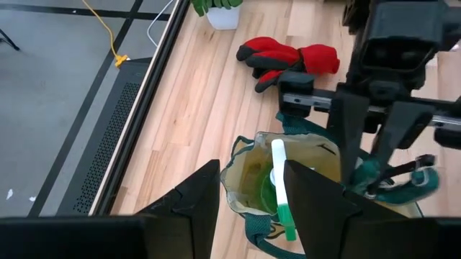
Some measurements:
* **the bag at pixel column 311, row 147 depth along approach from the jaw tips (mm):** 142
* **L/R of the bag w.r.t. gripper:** right
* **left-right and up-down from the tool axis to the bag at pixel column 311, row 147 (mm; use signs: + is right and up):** (78, -50)
